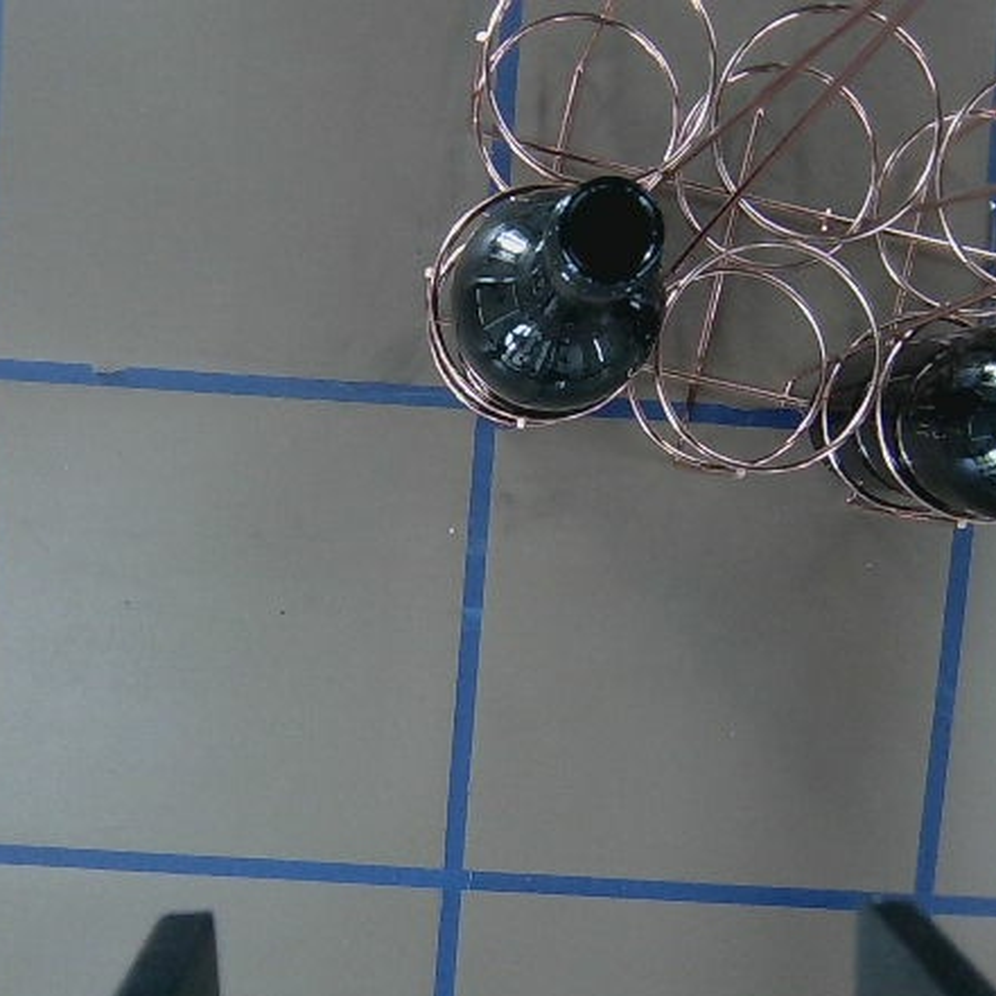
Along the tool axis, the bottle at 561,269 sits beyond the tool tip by 10.8 centimeters.
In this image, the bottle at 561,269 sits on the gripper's right.
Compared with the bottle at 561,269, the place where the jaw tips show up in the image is lower.
